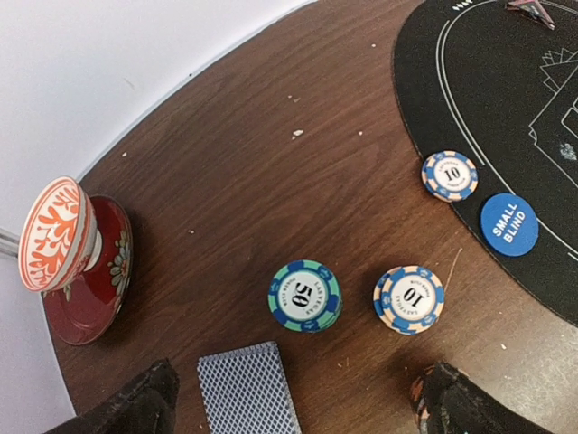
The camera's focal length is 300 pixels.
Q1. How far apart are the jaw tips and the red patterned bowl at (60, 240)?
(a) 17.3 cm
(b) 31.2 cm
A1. b

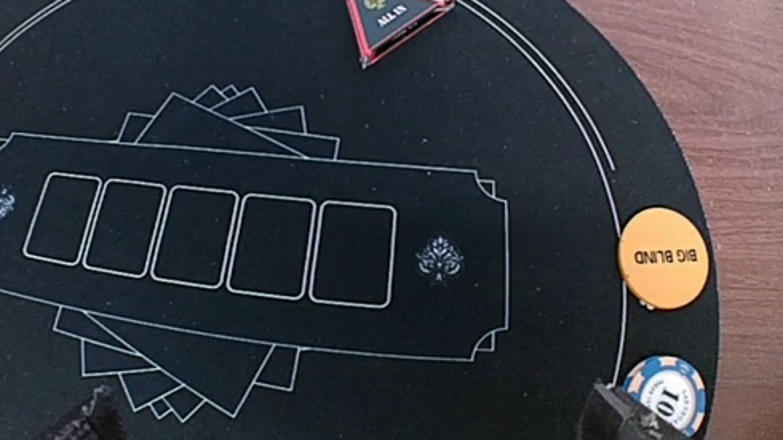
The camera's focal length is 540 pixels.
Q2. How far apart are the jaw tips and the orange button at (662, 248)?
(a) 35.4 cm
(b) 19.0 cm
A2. b

